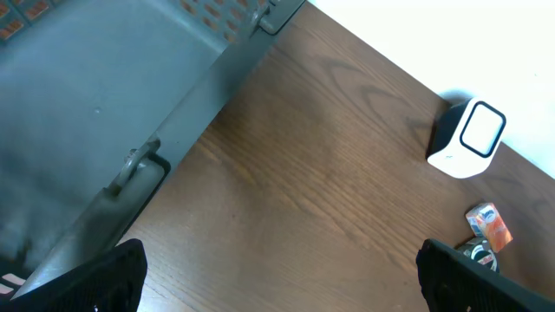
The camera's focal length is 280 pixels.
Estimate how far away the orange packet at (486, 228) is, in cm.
52.3
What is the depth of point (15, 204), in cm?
31.5
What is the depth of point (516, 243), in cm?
55.5
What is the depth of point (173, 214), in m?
0.367
